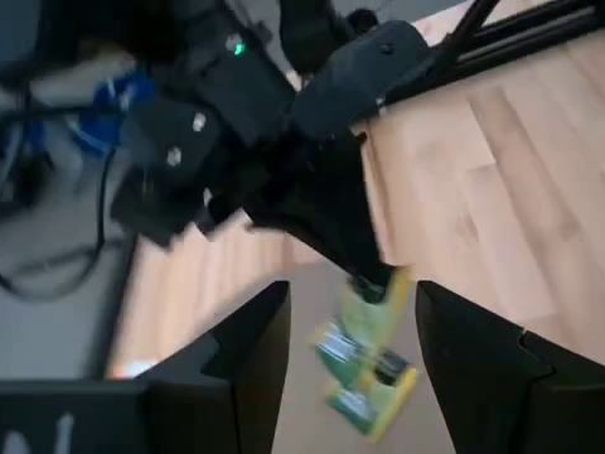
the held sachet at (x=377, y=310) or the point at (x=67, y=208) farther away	The point at (x=67, y=208)
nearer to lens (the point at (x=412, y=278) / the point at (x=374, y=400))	The point at (x=374, y=400)
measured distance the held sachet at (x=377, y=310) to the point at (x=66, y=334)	209.4 centimetres
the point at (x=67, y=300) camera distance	204.9 centimetres
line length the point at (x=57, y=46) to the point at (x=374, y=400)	35.1 centimetres
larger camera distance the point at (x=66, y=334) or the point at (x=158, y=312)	The point at (x=66, y=334)
